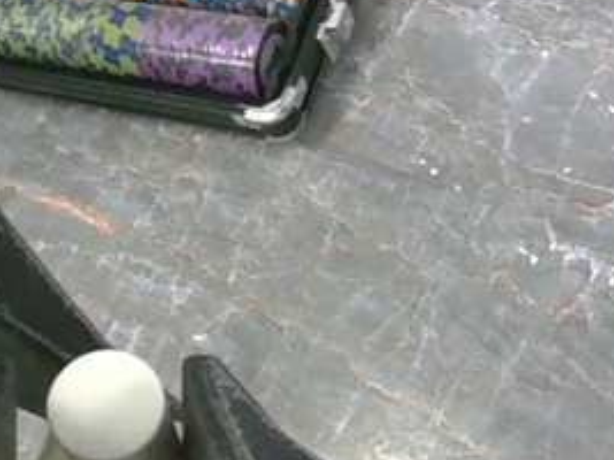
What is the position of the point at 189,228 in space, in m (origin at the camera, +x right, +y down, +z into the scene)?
(-0.059, -0.001, 0.494)

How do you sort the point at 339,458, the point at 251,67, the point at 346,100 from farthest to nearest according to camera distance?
the point at 346,100 > the point at 251,67 > the point at 339,458

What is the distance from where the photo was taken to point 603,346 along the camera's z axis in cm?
42.4

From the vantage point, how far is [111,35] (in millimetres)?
497

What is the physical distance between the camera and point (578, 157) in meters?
0.457

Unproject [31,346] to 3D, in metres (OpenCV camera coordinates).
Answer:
(-0.045, 0.019, 0.157)

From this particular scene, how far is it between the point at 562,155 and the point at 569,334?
0.081 metres

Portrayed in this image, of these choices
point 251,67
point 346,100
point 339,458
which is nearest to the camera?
point 339,458

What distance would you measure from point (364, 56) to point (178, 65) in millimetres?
91

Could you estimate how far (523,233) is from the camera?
450mm

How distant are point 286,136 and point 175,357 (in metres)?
0.121

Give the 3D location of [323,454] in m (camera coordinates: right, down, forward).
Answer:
(0.006, 0.097, 0.435)

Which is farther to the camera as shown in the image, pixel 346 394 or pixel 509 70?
pixel 509 70

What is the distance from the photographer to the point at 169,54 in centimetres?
48.6

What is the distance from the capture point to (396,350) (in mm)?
444

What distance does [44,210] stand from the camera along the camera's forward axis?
0.522 meters

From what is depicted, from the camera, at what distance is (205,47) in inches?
18.78

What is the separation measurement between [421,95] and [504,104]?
3.8cm

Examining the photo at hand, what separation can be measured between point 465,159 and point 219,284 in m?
0.125

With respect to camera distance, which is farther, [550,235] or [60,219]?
[60,219]

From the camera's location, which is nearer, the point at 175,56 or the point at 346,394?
the point at 346,394

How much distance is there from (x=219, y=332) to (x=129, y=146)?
12.0 cm

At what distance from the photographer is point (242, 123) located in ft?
1.563
